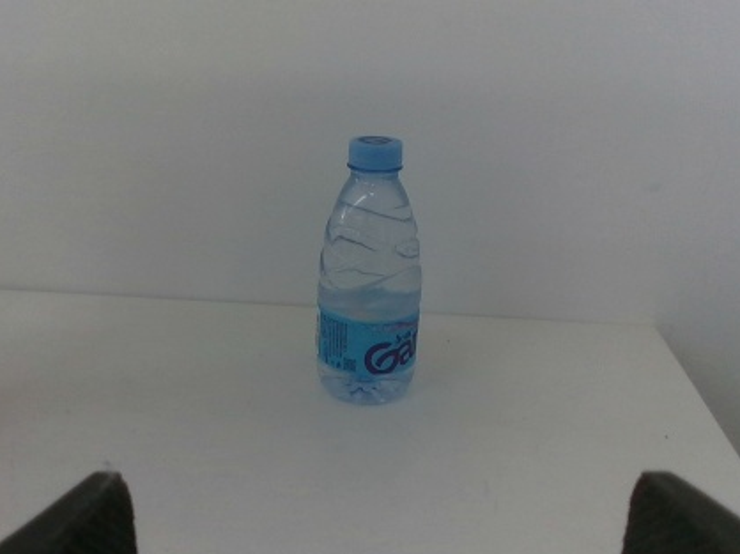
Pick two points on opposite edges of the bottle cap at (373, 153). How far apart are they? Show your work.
True size: about 3.0 cm
Opposite edges: (349, 153), (400, 153)
Size in pixels = 400 - 349 = 51 px
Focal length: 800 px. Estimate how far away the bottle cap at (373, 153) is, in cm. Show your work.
Depth = focal length * true size / size in pixels = 800 * 3.0 / 51 = 47.1 cm
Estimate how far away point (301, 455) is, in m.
0.46
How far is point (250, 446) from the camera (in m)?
0.47
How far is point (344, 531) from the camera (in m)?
0.40
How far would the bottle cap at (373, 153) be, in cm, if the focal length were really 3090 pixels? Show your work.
Depth = focal length * true size / size in pixels = 3090 * 3.0 / 51 = 181.8 cm
